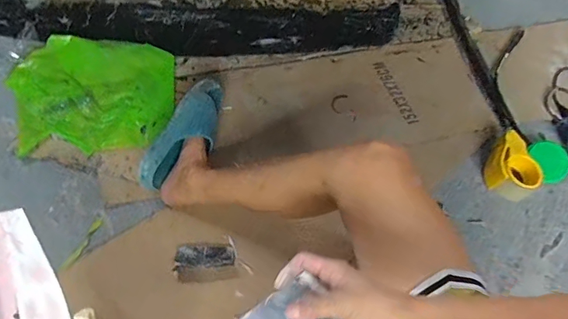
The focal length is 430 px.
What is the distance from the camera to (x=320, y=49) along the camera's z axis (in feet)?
3.82

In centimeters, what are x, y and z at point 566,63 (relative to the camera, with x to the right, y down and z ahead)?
(76.0, -26.1, 126.2)

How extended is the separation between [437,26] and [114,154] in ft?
3.04

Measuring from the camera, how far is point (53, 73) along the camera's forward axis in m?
0.97

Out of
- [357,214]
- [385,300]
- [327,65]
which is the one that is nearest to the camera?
[385,300]

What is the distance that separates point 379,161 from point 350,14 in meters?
0.77

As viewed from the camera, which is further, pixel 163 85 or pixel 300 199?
pixel 163 85

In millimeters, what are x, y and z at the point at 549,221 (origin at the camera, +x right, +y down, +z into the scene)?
(560, 133, 985)

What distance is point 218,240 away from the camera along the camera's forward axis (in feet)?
2.79

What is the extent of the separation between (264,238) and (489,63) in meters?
0.78

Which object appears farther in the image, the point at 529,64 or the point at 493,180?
the point at 529,64

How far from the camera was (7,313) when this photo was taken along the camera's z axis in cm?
51.3

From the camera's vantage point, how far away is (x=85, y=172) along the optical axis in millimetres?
875

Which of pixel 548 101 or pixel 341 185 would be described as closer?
pixel 341 185

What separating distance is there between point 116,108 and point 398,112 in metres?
0.67

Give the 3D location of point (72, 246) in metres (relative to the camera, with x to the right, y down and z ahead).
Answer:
(-0.412, 0.169, 0.807)

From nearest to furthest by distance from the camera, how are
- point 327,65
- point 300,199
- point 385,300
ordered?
1. point 385,300
2. point 300,199
3. point 327,65

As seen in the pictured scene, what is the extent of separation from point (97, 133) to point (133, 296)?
1.216 ft

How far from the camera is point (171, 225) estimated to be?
2.775 ft

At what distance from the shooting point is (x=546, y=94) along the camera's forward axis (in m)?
1.16

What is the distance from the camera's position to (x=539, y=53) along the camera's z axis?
1.27 m

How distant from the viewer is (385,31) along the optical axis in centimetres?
122.3

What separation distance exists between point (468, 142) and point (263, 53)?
0.54 m
